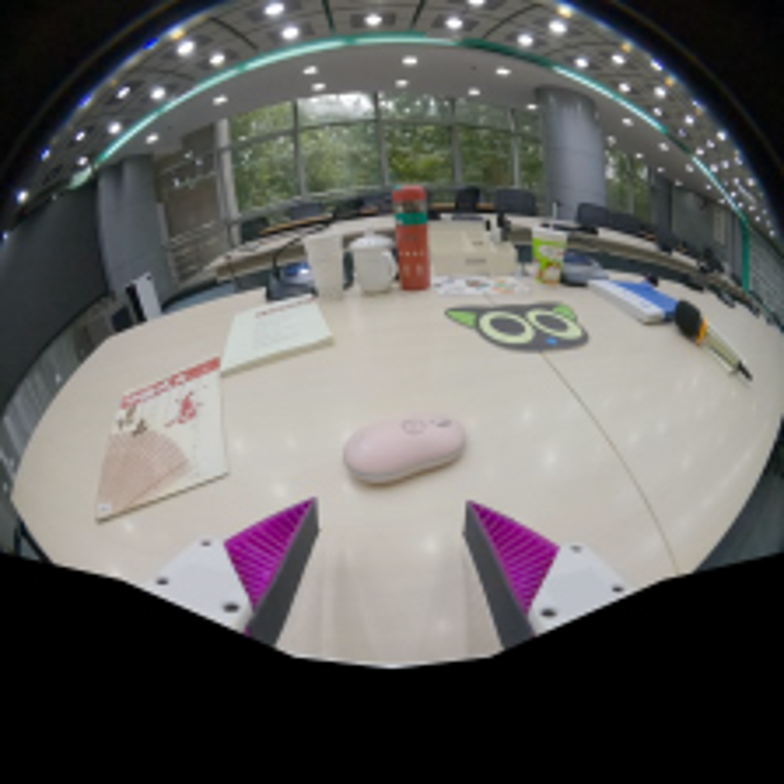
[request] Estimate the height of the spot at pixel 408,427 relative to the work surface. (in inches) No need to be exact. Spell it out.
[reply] One inch.
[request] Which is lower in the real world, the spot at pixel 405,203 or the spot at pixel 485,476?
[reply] The spot at pixel 485,476.
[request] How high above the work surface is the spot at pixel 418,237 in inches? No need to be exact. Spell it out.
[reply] Four inches.
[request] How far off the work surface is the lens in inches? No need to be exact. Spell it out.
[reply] Eight inches.
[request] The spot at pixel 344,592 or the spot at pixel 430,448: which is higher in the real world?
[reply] The spot at pixel 430,448.
